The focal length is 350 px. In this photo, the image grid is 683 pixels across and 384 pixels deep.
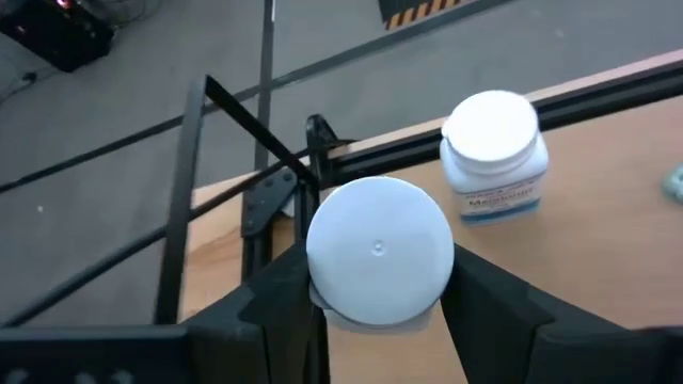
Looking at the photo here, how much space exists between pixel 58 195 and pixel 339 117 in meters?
1.757

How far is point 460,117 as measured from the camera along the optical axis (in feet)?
0.542

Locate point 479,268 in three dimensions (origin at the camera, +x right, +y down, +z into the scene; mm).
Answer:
(33, 18, 83)

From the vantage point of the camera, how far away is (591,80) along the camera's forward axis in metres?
0.266

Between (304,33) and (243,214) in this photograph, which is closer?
(243,214)

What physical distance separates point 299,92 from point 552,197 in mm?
1450

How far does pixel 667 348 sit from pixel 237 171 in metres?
1.543

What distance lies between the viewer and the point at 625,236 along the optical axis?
0.631 feet

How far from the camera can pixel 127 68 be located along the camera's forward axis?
2230 mm

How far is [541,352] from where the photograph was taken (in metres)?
0.057

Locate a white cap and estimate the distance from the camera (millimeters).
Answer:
(379, 251), 90 millimeters

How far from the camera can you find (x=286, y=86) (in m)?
1.592

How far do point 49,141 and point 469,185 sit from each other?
2.905 m

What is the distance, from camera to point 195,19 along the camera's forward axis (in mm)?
2165

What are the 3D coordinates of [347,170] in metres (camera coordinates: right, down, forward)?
(0.002, -0.022, 0.308)

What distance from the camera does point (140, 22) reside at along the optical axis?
2428 millimetres

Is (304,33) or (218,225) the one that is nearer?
(218,225)
